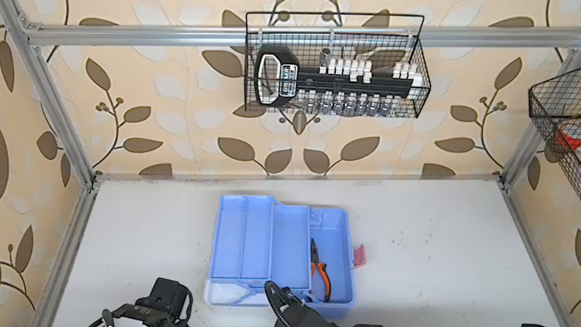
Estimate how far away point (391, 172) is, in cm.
125.9
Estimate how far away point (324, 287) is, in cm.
100.5
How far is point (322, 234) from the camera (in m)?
1.101
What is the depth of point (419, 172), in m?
1.249
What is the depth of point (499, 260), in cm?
106.5
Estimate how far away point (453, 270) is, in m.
1.046
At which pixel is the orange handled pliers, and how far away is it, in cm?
(316, 266), 103.2 cm
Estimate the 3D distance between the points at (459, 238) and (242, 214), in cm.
55.0
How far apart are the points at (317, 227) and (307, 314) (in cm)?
47.4
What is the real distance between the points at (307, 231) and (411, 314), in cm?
29.0
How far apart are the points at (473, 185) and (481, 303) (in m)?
0.379
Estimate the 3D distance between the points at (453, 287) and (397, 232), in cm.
19.0
